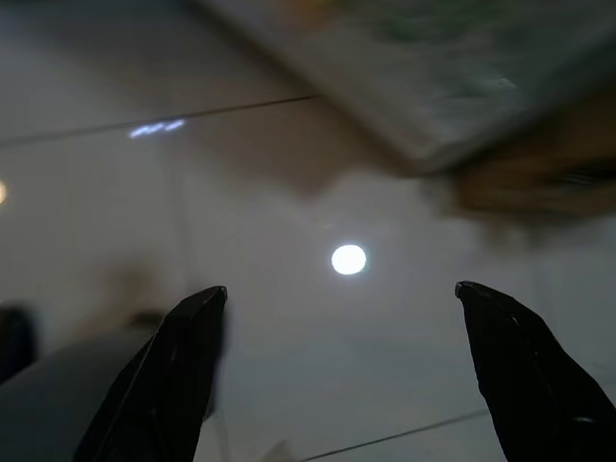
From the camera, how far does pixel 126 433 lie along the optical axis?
0.218ft

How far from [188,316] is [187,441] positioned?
26 mm

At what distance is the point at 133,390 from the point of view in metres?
0.073

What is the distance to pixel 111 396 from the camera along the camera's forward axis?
0.073 m

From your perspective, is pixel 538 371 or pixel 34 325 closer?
pixel 538 371

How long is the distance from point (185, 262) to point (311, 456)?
0.357 meters

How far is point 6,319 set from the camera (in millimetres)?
584

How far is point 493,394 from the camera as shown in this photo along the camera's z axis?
9.2cm

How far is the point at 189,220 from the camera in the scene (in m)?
0.634

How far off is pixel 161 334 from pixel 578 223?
947 millimetres

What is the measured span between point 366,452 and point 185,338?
636mm

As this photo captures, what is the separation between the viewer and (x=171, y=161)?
0.649 meters

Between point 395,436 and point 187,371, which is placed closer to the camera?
point 187,371

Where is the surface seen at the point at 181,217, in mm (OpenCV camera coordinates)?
(-202, -22, 633)

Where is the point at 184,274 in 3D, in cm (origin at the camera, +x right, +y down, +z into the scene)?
(-19.4, 6.7, 62.4)

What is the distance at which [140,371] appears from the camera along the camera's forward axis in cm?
7.6

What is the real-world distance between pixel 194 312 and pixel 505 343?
70 mm

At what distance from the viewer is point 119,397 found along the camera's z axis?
0.071 m

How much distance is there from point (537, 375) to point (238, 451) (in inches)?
24.80

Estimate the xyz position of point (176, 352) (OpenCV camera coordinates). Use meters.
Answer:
(-0.026, 0.024, 0.080)
